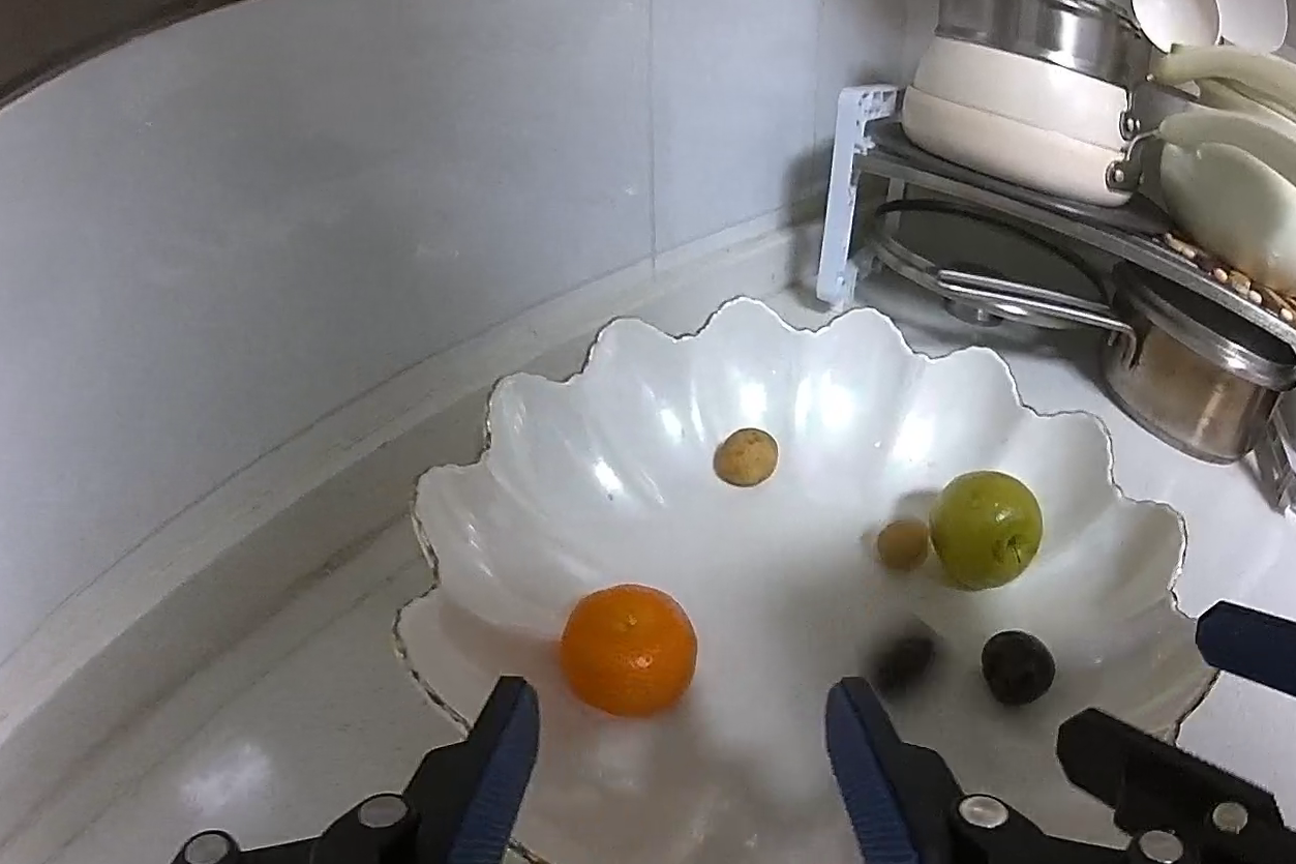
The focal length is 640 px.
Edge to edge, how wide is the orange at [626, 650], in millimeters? 45mm
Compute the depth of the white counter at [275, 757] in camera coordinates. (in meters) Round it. 0.20m
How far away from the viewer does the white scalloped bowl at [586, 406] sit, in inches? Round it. 10in
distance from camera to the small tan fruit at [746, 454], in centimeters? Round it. 28cm
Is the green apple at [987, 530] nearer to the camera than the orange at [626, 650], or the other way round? The orange
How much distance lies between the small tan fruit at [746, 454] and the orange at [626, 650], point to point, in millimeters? 120mm
